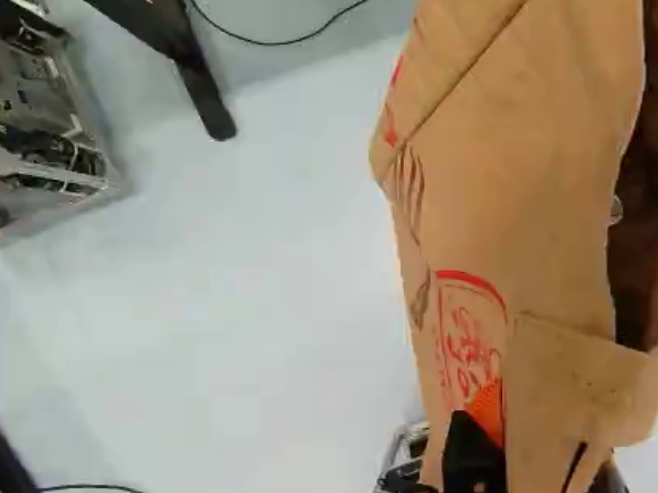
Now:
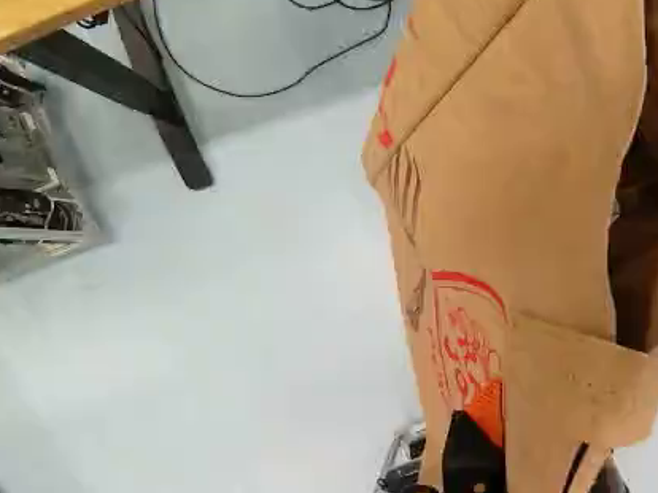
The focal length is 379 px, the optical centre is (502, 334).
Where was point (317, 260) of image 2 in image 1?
[341, 213]
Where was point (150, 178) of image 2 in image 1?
[174, 128]
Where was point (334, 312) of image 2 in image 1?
[358, 267]
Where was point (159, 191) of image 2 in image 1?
[183, 142]
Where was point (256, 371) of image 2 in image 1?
[280, 328]
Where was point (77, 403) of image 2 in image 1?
[98, 361]
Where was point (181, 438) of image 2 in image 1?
[205, 397]
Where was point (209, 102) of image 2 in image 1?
[233, 51]
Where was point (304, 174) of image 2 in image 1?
[328, 124]
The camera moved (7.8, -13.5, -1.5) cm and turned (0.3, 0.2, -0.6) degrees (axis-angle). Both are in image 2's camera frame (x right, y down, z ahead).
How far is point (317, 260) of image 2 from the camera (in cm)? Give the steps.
Same point in image 1: (341, 213)
Lens distortion: small
Without the rotation = (341, 213) rotated by (-0.3, -0.2, 0.6) degrees = (341, 213)
Shift in y = 213 - 260 = -47 px
Pixels from centre = 213 - 334 = -121 px
Depth = (focal length * move down - pixels from centre * move ahead) / shift = (379 * (-13.5) - (-121) * (-1.5)) / (-47) = (-5116.5 - 181.5) / (-47) = -5298 / (-47) = 112.7 cm
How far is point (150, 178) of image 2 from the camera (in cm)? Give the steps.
Same point in image 1: (174, 128)
Lens distortion: too large to triangulate
Depth: about 104.0 cm
